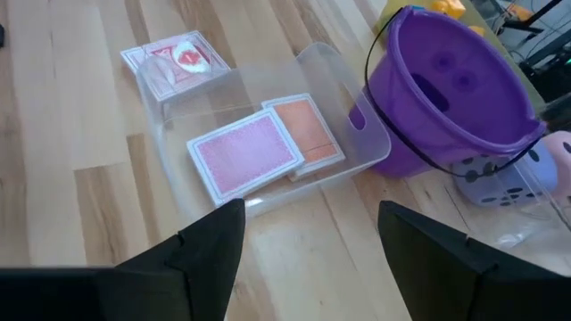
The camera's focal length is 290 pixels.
I need to line up with the card tray at column 210, row 109. How far sideways? Answer: 9.2cm to the left
Robot self-check: advance 10cm in gripper direction; still short of the card tray at column 210, row 109? Answer: yes
